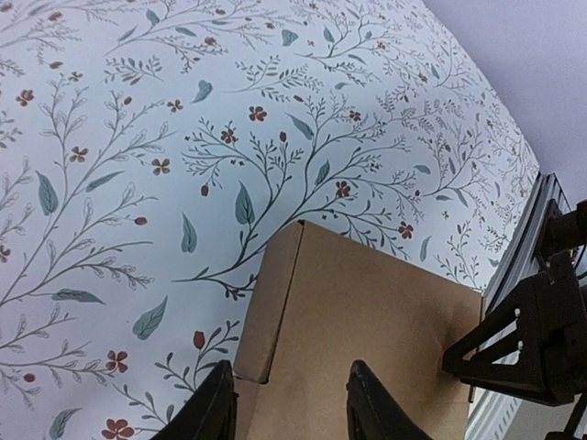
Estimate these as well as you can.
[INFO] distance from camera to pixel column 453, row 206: 32 cm
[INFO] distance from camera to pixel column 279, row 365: 14 cm
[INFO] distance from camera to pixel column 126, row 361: 16 cm
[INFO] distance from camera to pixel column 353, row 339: 16 cm
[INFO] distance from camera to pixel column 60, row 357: 14 cm
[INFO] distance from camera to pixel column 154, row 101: 22 cm
